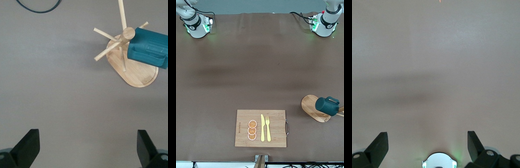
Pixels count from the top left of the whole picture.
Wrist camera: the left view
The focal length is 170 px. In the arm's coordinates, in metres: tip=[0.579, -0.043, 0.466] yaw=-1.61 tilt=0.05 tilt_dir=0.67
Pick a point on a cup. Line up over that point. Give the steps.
Cup: pixel (151, 48)
Going straight down, the gripper lands at: (100, 87)
Offset right in the image ≈ 0.122 m
Offset up in the image ≈ 0.115 m
Image right, in the arm's axes = (cos(yaw), sin(yaw)) = (cos(-1.61), sin(-1.61)) = (-0.039, -0.999)
Image up, in the arm's axes = (-sin(yaw), cos(yaw)) = (0.999, -0.039)
Move = offset right × image right + offset up × image up = 0.122 × (-0.039, -0.999) + 0.115 × (0.999, -0.039) = (0.110, -0.126) m
Goal = tip + move = (0.579, -0.043) + (0.110, -0.126) = (0.689, -0.169) m
Distance to move = √(0.110² + (-0.126)²) = 0.167 m
Lined up before the move (within 0.02 m)? 0.167 ≥ 0.02, so no
